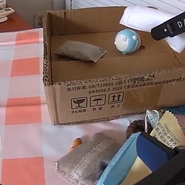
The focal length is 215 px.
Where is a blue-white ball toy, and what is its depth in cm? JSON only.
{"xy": [127, 42], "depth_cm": 37.4}
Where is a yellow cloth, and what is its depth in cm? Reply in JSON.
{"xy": [168, 132], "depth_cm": 23.8}
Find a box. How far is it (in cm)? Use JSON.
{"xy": [128, 89], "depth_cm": 26.4}
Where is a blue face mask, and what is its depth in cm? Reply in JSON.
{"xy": [116, 171], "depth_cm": 20.5}
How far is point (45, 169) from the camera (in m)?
0.25
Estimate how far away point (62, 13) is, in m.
0.44
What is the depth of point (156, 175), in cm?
7.0
